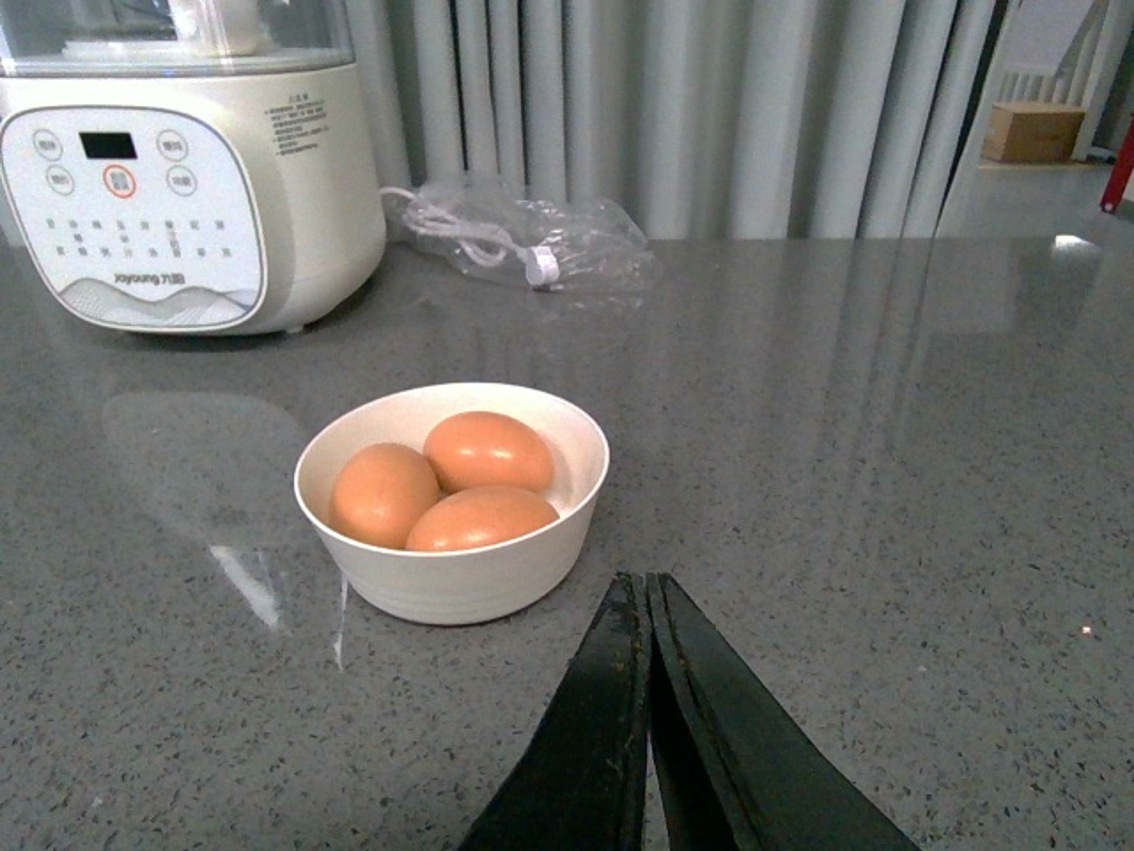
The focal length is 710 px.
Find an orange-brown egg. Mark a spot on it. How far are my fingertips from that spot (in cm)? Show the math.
Where the fingertips would meet: pixel (624, 593), depth ≈ 10.0 cm
Orange-brown egg: pixel (479, 447), depth ≈ 28.8 cm
Ahead = object depth - fingertip depth = 28.8 - 10.0 = 18.8 cm
Right of the fingertips ≈ -4.4 cm
Down from the fingertips ≈ -1.7 cm
Straight-line distance = sqrt(ahead^2 + right^2 + down^2) = sqrt(18.8^2 + (-4.4)^2 + (-1.7)^2) = 19.4 cm
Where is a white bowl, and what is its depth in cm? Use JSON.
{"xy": [470, 585], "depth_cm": 23.2}
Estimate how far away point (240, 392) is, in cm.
41.5
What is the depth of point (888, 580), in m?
0.275
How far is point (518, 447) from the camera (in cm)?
28.9
